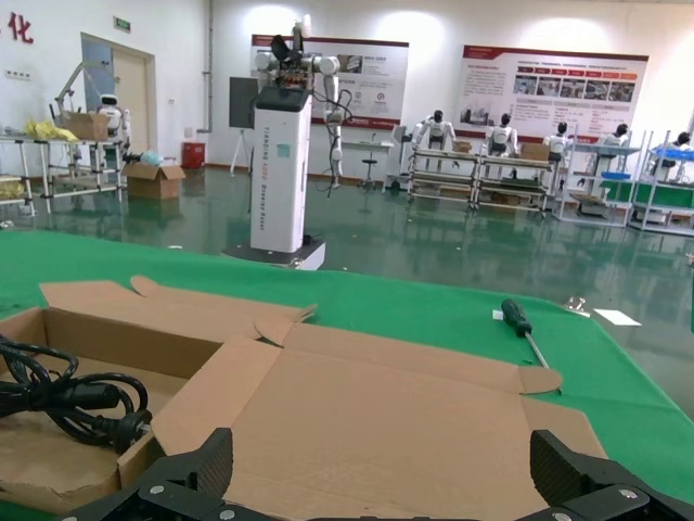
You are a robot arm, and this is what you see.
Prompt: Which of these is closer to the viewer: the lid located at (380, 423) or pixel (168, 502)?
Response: Pixel (168, 502)

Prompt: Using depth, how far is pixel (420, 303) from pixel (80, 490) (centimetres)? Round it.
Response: Around 56 cm

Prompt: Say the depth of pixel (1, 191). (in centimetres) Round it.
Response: Around 378 cm

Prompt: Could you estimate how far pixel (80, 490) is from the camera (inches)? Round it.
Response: Around 10 in

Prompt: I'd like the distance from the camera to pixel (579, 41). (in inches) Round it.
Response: Around 223 in

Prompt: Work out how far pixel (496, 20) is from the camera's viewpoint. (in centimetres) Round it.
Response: Around 580 cm

